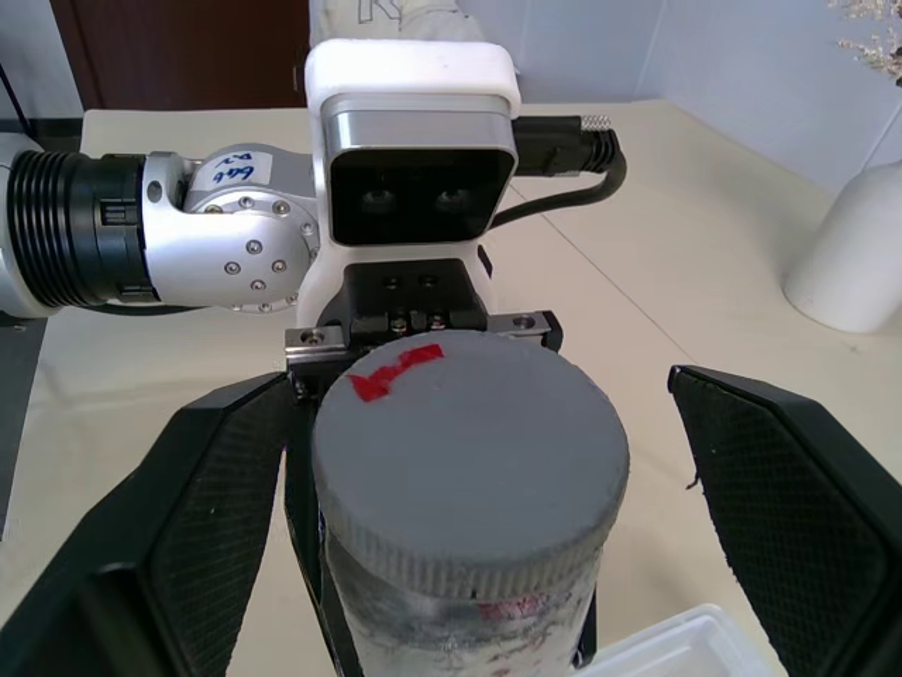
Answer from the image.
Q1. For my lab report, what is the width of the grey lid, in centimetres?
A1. around 4.2 cm

